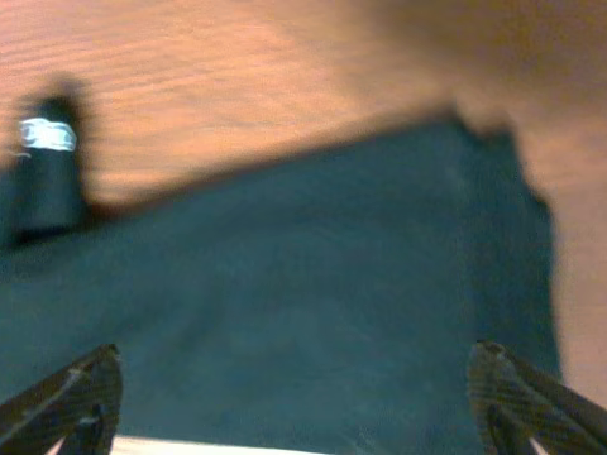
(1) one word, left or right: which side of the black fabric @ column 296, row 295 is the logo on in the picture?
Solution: Left
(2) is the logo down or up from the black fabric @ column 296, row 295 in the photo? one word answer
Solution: Up
